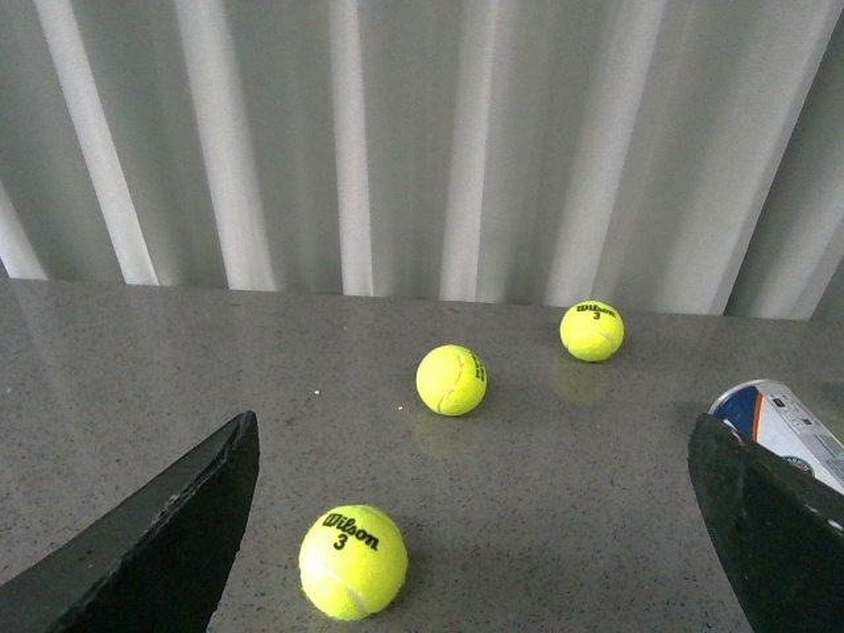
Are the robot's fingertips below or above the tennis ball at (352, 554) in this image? above
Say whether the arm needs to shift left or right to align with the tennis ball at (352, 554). left
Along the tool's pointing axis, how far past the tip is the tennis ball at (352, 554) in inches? about 4.9 inches
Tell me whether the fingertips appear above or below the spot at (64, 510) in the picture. above
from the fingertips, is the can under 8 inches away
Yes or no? no
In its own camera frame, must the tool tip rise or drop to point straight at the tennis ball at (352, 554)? down
